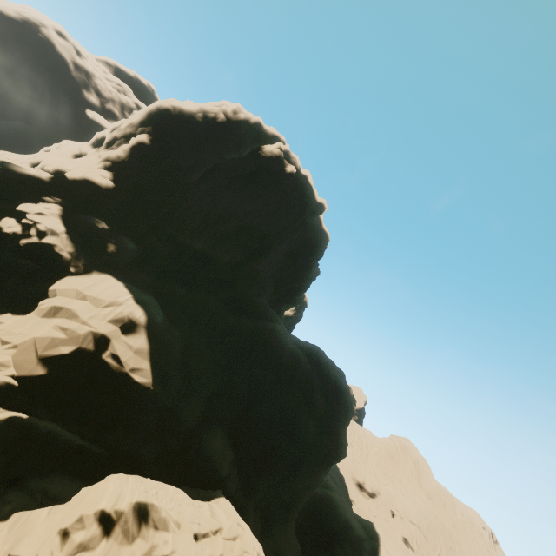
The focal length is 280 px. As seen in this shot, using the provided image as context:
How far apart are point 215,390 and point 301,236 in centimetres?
2519

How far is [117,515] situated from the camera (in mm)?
12164

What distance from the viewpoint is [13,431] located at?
15.1 meters

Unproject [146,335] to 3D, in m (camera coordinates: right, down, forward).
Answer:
(-10.30, 4.52, 21.77)

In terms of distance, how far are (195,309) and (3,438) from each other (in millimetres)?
16604

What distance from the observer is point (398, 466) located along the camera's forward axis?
245 feet

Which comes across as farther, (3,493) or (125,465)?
(125,465)

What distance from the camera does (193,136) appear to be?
94.8ft

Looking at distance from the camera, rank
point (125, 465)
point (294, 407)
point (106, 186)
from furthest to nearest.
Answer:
point (294, 407)
point (106, 186)
point (125, 465)

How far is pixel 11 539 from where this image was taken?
12852mm

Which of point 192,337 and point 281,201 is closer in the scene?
point 192,337

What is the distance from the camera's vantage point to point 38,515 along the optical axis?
13.9 m

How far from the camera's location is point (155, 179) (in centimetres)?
2808

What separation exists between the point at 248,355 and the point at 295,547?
67.9 ft

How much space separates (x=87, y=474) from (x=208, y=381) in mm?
10821

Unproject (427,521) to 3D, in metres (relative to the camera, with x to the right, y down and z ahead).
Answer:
(32.73, 53.22, 60.72)

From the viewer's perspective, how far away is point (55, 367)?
16.9 meters

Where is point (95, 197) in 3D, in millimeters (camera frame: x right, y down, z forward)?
(-16178, -7109, 24594)

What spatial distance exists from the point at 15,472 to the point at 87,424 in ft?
12.8

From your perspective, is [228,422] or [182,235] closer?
[228,422]

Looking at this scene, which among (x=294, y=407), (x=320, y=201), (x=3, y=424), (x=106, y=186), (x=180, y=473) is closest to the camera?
(x=3, y=424)

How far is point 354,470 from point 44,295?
79404 millimetres

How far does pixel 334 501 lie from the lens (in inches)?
1443
